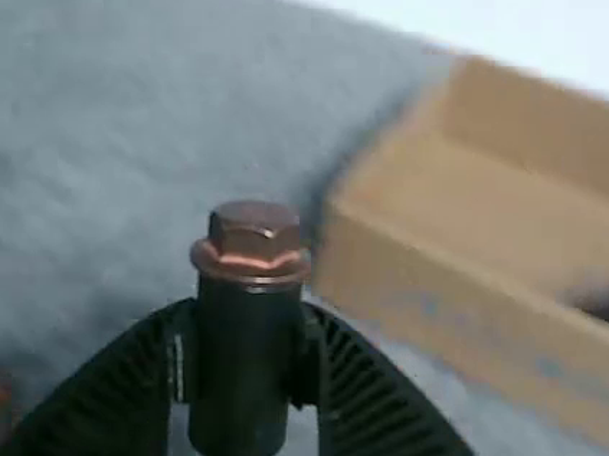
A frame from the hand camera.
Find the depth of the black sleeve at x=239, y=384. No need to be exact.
12 centimetres
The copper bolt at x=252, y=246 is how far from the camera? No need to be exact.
11 centimetres
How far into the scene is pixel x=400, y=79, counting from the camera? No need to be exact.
42 centimetres
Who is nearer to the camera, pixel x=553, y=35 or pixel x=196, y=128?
pixel x=196, y=128
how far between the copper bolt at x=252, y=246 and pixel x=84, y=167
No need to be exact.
22 centimetres
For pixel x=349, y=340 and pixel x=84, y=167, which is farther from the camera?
pixel x=84, y=167
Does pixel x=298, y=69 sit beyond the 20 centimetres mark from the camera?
yes
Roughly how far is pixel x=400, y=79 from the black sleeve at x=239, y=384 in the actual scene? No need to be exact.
34 centimetres
